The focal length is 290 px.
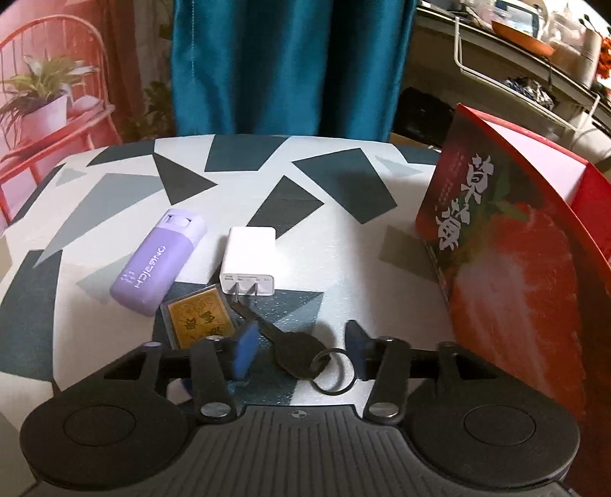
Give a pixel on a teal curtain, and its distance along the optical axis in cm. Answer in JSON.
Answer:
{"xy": [290, 65], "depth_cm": 31.9}

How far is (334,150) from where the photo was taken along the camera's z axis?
36.8 centimetres

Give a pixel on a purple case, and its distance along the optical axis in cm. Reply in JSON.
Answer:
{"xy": [159, 262], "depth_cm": 18.6}

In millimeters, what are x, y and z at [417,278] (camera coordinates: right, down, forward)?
(99, 16, 226)

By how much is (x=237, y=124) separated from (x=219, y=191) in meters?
0.182

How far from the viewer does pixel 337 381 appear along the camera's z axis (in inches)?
6.47

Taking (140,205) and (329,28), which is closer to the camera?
(140,205)

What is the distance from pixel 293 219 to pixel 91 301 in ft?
0.629

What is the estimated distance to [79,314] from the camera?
0.559 ft

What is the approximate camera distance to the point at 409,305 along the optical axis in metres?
0.207

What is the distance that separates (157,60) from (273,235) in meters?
0.894

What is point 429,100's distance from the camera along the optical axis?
787 mm

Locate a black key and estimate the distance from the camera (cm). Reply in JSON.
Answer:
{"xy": [290, 346], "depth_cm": 17.7}

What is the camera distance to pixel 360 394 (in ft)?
0.525

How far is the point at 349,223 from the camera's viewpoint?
0.264 m

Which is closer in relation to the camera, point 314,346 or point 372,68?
point 314,346

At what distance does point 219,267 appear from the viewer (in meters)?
0.217

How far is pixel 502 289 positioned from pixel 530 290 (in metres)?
0.025

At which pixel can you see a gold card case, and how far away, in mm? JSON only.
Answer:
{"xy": [199, 319], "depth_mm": 181}

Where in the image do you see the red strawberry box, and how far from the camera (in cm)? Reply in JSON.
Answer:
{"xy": [508, 268], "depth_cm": 13.5}

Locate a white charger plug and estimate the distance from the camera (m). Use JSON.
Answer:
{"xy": [250, 260], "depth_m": 0.192}

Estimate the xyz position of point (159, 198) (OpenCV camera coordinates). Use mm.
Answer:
(-146, -63, 269)

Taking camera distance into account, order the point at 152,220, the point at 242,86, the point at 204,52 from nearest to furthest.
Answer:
the point at 152,220
the point at 204,52
the point at 242,86
